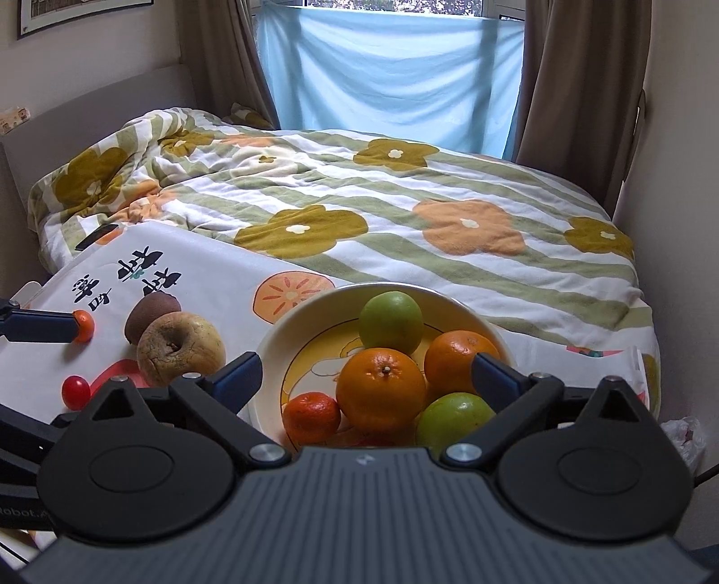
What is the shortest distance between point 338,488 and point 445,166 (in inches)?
42.85

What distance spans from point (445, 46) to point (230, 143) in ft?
3.207

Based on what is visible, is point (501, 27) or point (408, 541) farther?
point (501, 27)

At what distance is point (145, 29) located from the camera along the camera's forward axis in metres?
1.037

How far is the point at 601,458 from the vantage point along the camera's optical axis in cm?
4.5

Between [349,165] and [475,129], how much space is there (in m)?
0.685

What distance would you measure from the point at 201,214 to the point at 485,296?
29.29 inches

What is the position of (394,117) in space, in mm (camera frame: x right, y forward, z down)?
(144, 1429, -735)

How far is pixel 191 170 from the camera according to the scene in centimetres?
102.5

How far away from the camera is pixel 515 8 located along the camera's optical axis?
3.093 feet

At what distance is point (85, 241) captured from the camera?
27.98 inches

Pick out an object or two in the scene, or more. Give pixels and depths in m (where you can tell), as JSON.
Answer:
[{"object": "small mandarin", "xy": [311, 416], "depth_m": 0.197}, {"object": "round glazed bowl", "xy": [270, 360], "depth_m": 0.243}, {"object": "glossy cherry tomato", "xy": [75, 392]}, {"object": "bed", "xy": [405, 216], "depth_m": 0.797}]

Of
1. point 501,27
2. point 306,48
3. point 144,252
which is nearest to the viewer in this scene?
point 144,252

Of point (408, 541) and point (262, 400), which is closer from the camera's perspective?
point (408, 541)

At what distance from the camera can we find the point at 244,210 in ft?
2.772

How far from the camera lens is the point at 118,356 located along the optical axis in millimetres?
260

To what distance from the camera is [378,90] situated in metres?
1.374

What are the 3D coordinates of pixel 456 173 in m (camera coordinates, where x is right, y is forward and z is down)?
(0.292, 0.992, -0.323)
